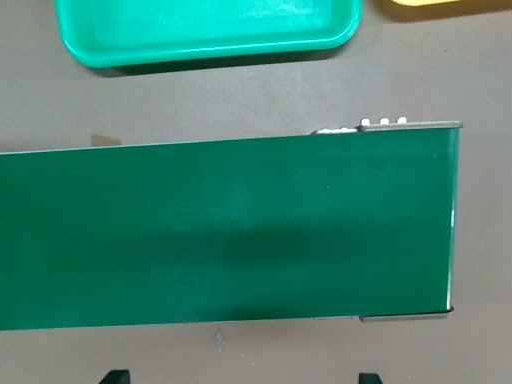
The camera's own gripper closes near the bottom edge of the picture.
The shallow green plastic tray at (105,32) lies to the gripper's left.
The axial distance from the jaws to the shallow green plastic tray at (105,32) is 8.2 inches.
